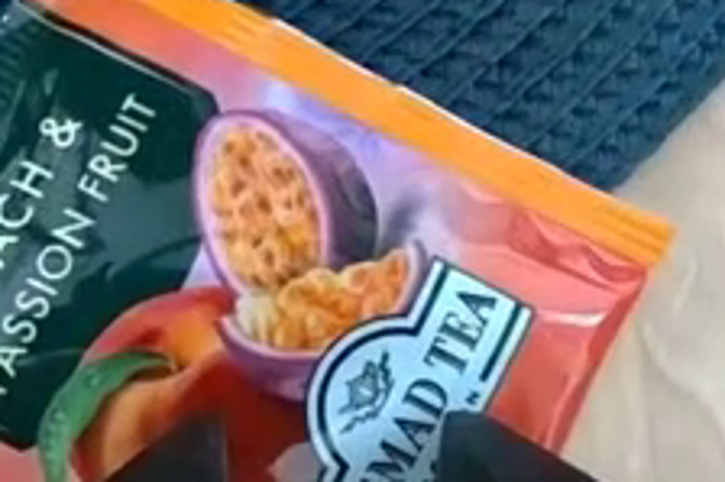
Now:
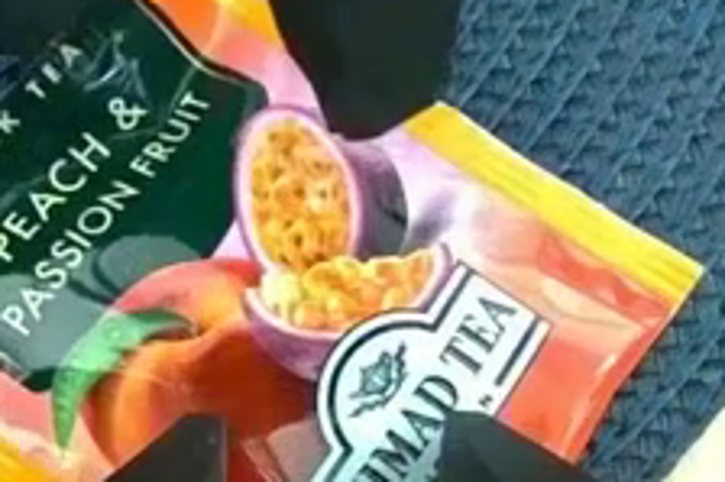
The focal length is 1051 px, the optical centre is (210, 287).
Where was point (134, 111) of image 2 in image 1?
moved
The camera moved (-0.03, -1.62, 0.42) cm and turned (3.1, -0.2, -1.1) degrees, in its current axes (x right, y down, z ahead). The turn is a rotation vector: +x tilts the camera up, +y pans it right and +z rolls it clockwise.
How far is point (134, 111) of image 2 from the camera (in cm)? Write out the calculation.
Same point in image 1: it moved, so can't triangulate
Estimated depth ~ 12.5 cm
